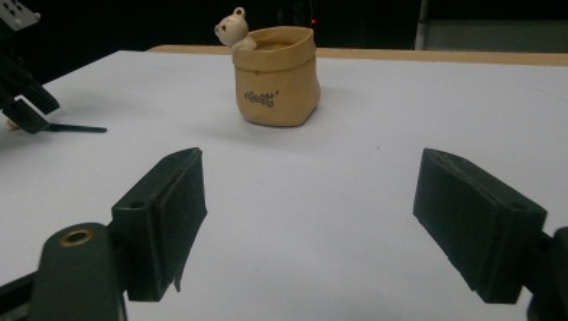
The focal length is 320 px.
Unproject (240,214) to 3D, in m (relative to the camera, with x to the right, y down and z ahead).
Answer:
(-0.030, 0.038, 0.222)

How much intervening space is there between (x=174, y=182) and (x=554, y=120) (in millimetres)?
300

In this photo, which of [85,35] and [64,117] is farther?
[85,35]

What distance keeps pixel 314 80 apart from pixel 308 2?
177.5cm

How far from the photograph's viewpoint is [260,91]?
28.3cm

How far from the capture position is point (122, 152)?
0.32 meters

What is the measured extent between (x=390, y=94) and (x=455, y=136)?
9.2 centimetres

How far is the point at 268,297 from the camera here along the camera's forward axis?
0.17 meters

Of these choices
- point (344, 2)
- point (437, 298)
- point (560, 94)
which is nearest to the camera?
point (437, 298)

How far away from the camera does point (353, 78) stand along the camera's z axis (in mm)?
373

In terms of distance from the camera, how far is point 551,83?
0.966ft

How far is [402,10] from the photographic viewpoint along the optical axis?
1490 millimetres

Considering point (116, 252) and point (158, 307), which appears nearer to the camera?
point (116, 252)

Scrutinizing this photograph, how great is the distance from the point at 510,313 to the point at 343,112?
0.689ft

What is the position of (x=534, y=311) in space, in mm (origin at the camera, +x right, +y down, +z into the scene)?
(53, 32, 67)

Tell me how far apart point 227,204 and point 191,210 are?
146 mm

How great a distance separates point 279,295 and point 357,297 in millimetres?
41

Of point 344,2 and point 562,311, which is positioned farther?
point 344,2

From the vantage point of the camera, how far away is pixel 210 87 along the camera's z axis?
419 millimetres

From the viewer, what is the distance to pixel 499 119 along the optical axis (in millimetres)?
262

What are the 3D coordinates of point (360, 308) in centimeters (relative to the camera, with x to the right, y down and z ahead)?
(3.8, 7.4, 15.7)

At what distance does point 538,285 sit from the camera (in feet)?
0.22

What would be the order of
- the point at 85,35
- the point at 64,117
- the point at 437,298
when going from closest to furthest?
the point at 437,298, the point at 64,117, the point at 85,35
